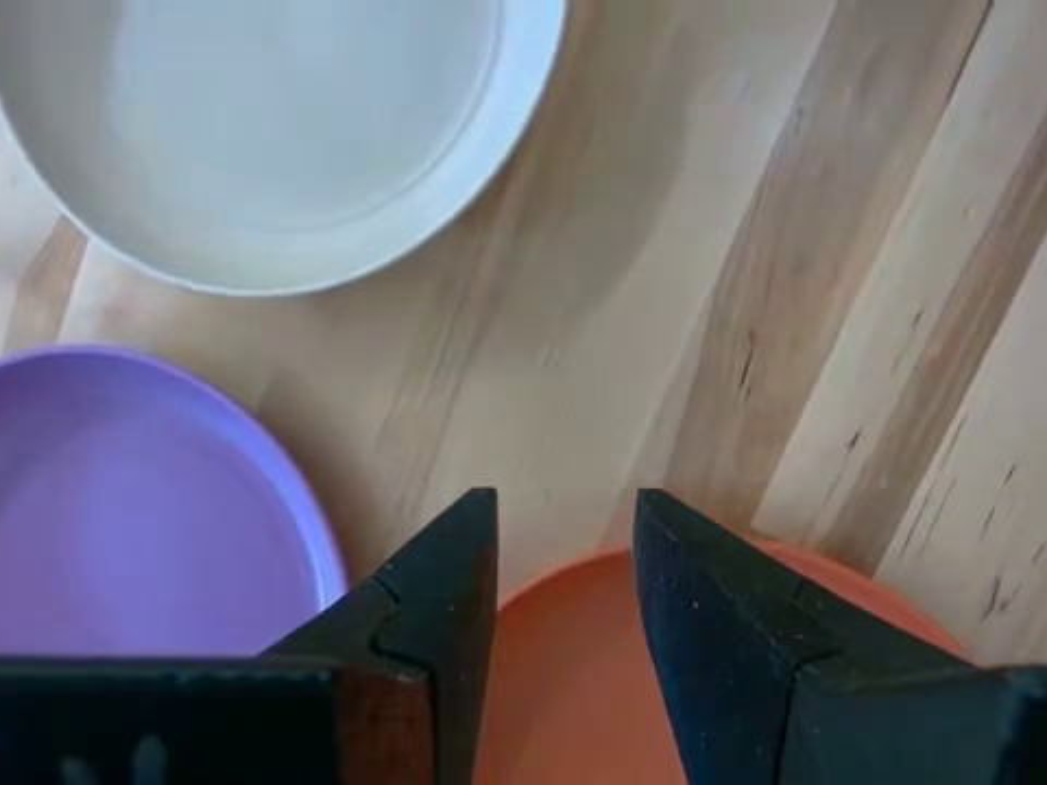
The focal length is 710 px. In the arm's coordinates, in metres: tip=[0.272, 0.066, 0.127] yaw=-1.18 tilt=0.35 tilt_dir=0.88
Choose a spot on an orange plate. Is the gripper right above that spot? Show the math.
Orange plate: at (576, 729)
Where the gripper would land: (609, 436)
Offset right in the picture ≈ -0.011 m
Offset up in the picture ≈ -0.106 m
Picture right, in the arm's axes = (cos(yaw), sin(yaw)) = (cos(-1.18), sin(-1.18)) = (0.381, -0.925)
Picture up, in the arm's axes = (-sin(yaw), cos(yaw)) = (0.925, 0.381)
Move = offset right × picture right + offset up × picture up = -0.011 × (0.381, -0.925) + (-0.106) × (0.925, 0.381) = (-0.102, -0.030) m
Target = tip + move = (0.272, 0.066) + (-0.102, -0.030) = (0.170, 0.036) m
Length of the move = √((-0.102)² + (-0.030)²) = 0.106 m
Lined up (within 0.02 m)? 0.106 ≥ 0.02, so no
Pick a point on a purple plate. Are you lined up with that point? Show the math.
Purple plate: at (101, 524)
Where the gripper would land: (609, 436)
Offset right in the picture ≈ -0.197 m
Offset up in the picture ≈ -0.037 m
Picture right, in the arm's axes = (cos(yaw), sin(yaw)) = (cos(-1.18), sin(-1.18)) = (0.381, -0.925)
Picture up, in the arm's axes = (-sin(yaw), cos(yaw)) = (0.925, 0.381)
Move = offset right × picture right + offset up × picture up = -0.197 × (0.381, -0.925) + (-0.037) × (0.925, 0.381) = (-0.109, 0.168) m
Target = tip + move = (0.272, 0.066) + (-0.109, 0.168) = (0.163, 0.234) m
Length of the move = √((-0.109)² + 0.168²) = 0.200 m
Lined up (within 0.02 m)? 0.200 ≥ 0.02, so no
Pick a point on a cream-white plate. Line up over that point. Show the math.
Cream-white plate: at (260, 138)
Where the gripper would land: (609, 436)
Offset right in the picture ≈ -0.124 m
Offset up in the picture ≈ 0.107 m
Picture right, in the arm's axes = (cos(yaw), sin(yaw)) = (cos(-1.18), sin(-1.18)) = (0.381, -0.925)
Picture up, in the arm's axes = (-sin(yaw), cos(yaw)) = (0.925, 0.381)
Move = offset right × picture right + offset up × picture up = -0.124 × (0.381, -0.925) + 0.107 × (0.925, 0.381) = (0.052, 0.155) m
Target = tip + move = (0.272, 0.066) + (0.052, 0.155) = (0.324, 0.221) m
Length of the move = √(0.052² + 0.155²) = 0.163 m
Lined up already (within 0.02 m)? 0.163 ≥ 0.02, so no
